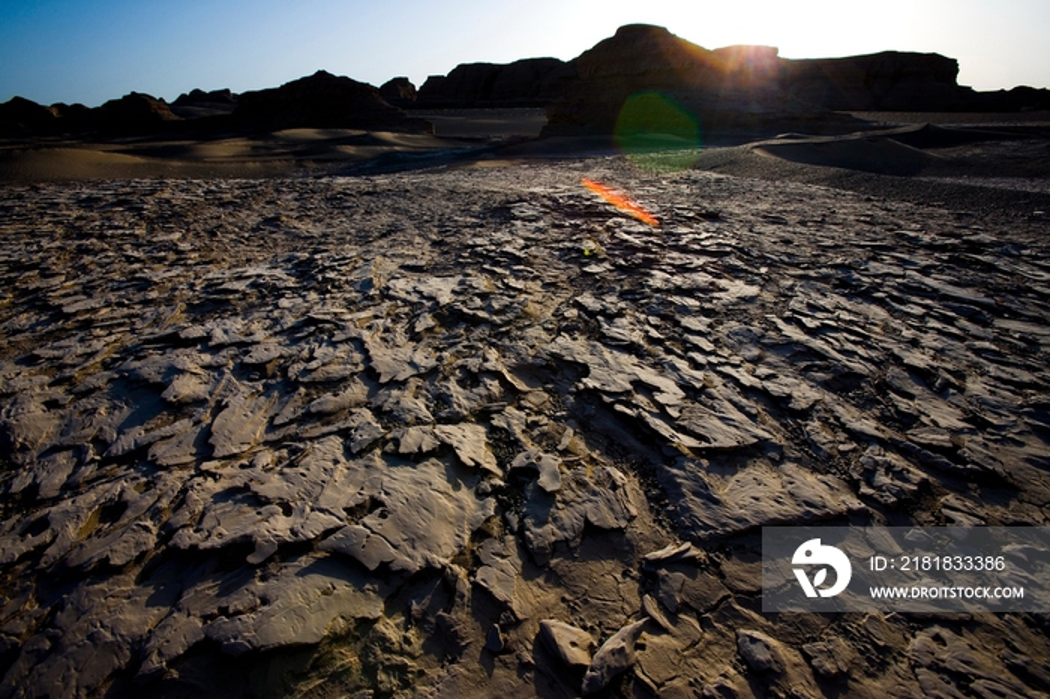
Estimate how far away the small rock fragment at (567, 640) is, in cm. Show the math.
Edges: (539, 624), (594, 644)
Actual size ≈ 15.8 cm
Size in the image = √((594 − 539)² + (644 − 624)²) = 59 px
Focal length ≈ 460 px
Depth = focal length × actual size / size in the image = 460 × 15.8 / 59 = 123.2 cm
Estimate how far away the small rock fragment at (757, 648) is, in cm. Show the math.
Edges: (738, 652), (781, 652)
Actual size ≈ 11.3 cm
Size in the image = 781 − 738 = 43 px
Depth = focal length × actual size / size in the image = 460 × 11.3 / 43 = 120.9 cm
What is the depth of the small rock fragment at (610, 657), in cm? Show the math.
Edges: (647, 618), (584, 696)
Actual size ≈ 25.7 cm
Size in the image = √((647 − 584)² + (696 − 618)²) = 100 px
Depth = focal length × actual size / size in the image = 460 × 25.7 / 100 = 118.2 cm
